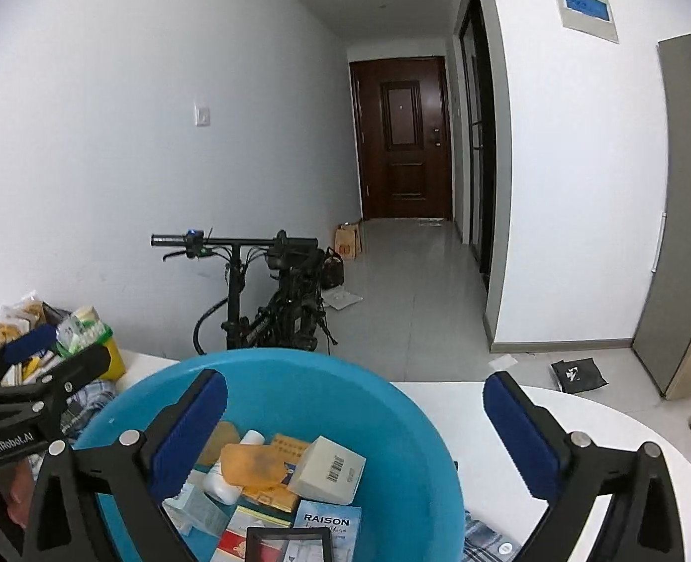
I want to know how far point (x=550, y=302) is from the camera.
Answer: approx. 1.28 meters
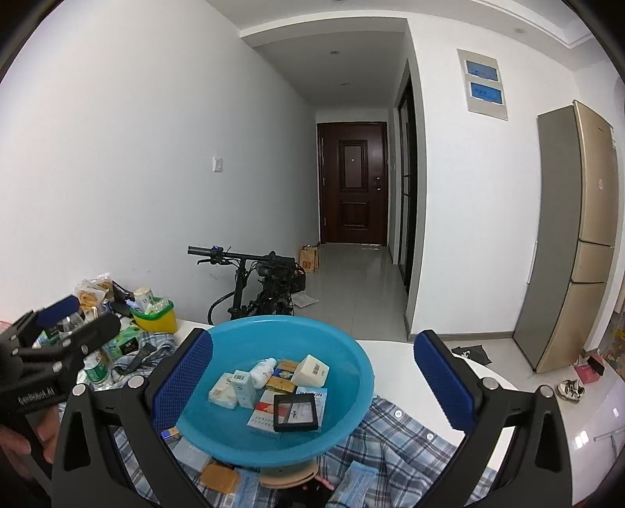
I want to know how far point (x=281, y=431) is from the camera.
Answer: approx. 0.30 meters
